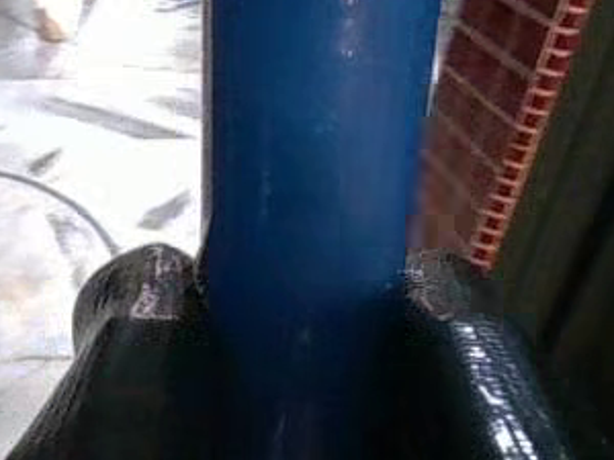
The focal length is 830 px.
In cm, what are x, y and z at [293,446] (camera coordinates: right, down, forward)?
(-0.2, 2.2, 8.5)

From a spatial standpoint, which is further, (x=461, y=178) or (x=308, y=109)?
(x=461, y=178)

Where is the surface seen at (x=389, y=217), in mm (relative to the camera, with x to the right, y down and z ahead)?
(7, -1, 79)

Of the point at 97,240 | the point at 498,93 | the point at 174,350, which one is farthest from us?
the point at 97,240

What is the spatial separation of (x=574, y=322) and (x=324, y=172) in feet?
3.097

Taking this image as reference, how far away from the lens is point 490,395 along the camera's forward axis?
68 millimetres

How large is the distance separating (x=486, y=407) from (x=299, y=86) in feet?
0.099

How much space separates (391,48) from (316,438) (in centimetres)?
3.9

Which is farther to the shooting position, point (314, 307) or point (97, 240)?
point (97, 240)

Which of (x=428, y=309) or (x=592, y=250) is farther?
(x=592, y=250)

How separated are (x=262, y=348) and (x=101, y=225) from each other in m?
1.425

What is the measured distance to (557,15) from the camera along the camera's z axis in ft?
2.546

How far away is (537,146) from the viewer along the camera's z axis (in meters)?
0.846

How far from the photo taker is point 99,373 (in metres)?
0.067

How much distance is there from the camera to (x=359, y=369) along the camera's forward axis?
0.271 feet

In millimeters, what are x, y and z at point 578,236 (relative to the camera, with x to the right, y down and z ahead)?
(278, 6, 914)

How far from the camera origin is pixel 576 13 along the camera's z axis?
76.2 centimetres

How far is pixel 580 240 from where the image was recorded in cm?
91.5

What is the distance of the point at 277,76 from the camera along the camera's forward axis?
7.2 centimetres

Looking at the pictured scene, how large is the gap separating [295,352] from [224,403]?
10mm

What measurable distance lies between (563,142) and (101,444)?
2.728ft

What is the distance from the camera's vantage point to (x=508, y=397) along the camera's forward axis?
0.223ft

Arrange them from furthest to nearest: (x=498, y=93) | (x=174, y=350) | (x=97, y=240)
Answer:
(x=97, y=240)
(x=498, y=93)
(x=174, y=350)
